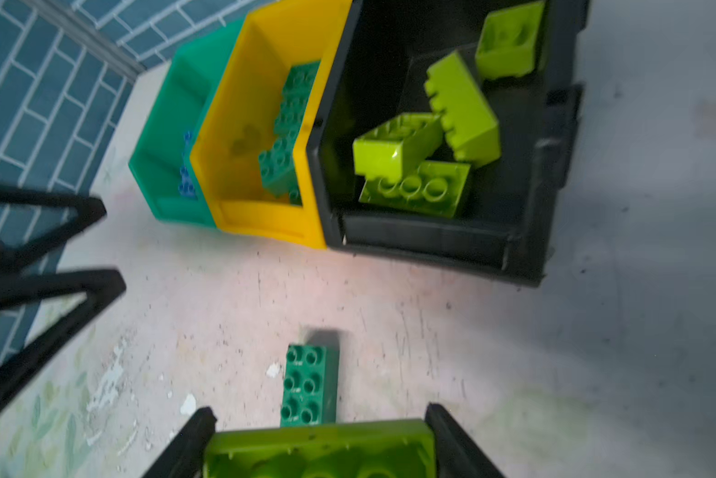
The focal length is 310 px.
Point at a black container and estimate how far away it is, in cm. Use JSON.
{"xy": [422, 5], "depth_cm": 21.9}
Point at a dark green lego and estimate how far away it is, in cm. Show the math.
Position in the image: (313, 361)
Edge pixels: (283, 385), (336, 388)
Apparent size = √((336 − 283)² + (388 − 385)²) = 53 px
Real size ≈ 3.6 cm
Depth = focal length × real size / apparent size = 310 × 3.6 / 53 = 21.1 cm
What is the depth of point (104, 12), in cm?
57.7
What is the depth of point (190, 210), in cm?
30.9
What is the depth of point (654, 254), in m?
0.147
